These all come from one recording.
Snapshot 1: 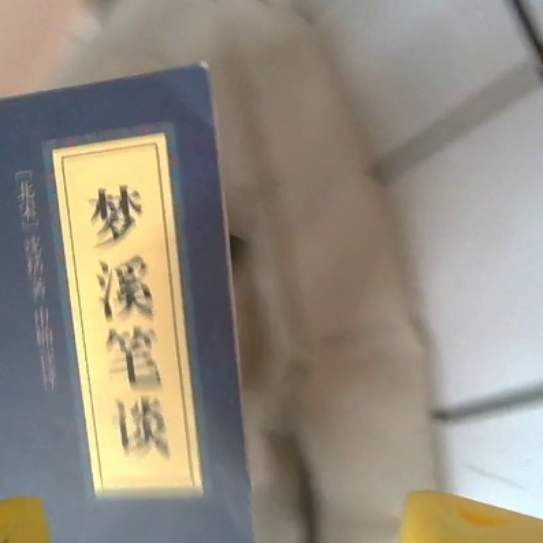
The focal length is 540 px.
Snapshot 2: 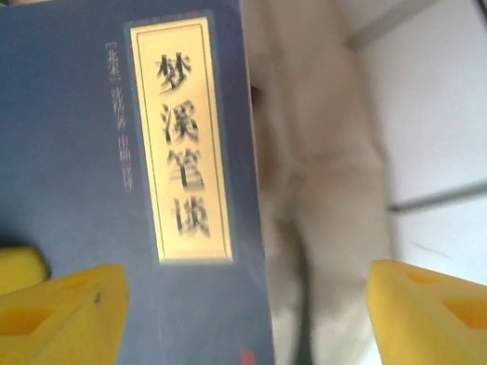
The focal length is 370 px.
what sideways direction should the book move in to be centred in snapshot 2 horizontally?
right

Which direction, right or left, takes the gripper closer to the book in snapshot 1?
left

